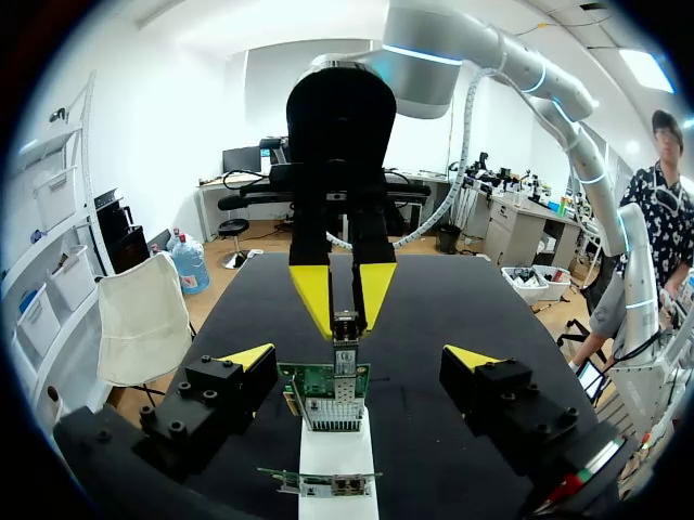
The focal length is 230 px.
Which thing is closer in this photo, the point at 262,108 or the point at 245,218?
the point at 262,108

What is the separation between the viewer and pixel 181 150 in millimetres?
1656

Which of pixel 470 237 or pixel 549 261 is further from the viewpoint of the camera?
pixel 470 237

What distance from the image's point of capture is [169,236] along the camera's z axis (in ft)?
5.51

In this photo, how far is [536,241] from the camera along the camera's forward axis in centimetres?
154.2

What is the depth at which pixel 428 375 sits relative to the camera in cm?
29.1

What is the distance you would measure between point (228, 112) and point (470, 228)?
3.49 m

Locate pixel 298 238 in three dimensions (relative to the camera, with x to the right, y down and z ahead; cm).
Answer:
(-3.8, -1.7, 14.2)

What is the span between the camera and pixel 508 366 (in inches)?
2.64

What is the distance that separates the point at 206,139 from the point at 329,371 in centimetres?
309.5

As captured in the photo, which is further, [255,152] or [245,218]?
[245,218]

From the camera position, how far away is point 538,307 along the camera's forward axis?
4.956ft

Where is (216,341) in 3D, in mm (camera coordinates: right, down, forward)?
(-238, 129, 316)

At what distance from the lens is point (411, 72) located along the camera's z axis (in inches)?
6.65

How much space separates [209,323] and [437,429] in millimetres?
407

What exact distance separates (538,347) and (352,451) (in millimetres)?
372

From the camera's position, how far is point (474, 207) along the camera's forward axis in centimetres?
219.8
